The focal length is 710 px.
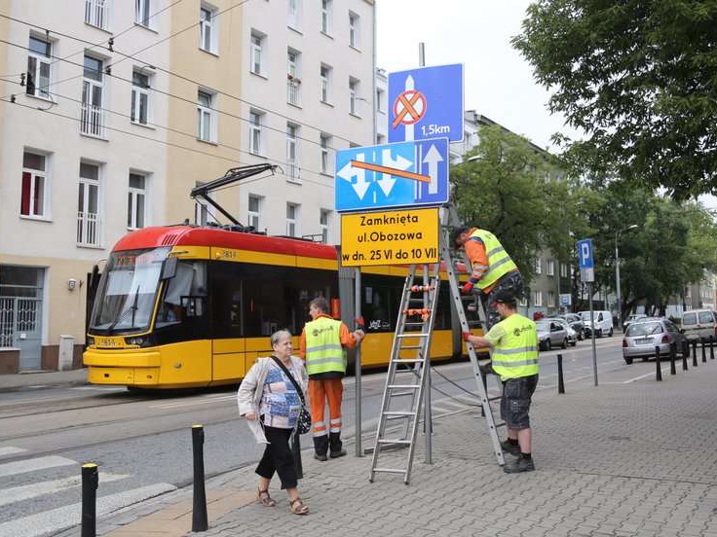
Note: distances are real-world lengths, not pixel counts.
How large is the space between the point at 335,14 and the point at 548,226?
594 inches

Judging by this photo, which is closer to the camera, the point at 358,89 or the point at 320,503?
the point at 320,503

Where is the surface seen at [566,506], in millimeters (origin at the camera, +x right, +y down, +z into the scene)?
(1578, 1807, 5389)

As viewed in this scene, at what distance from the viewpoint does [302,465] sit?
7.15 m

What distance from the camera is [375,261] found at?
733 centimetres

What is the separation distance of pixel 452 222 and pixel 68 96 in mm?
17301

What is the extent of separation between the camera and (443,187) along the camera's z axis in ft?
23.5

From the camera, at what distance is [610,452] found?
7.42 meters

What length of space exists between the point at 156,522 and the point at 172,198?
20.4m

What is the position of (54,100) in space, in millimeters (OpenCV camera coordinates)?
(-8898, -4913, 20968)

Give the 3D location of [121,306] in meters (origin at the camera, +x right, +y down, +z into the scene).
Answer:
(-4.45, 0.72, 13.45)

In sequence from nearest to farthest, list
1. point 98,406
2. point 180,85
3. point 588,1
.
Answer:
point 588,1 < point 98,406 < point 180,85

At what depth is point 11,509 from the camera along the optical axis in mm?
5915

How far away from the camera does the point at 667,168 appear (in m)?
8.31

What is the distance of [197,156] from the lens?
25644 millimetres

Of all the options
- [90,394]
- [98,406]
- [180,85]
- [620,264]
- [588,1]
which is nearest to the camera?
[588,1]

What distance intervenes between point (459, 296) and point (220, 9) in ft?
75.8

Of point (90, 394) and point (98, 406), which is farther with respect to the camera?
point (90, 394)

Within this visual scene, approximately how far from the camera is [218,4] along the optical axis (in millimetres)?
27012

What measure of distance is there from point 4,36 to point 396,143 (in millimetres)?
16493

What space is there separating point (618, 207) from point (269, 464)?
57.5 m

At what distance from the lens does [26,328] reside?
20.4 metres

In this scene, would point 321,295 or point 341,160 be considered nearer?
point 341,160
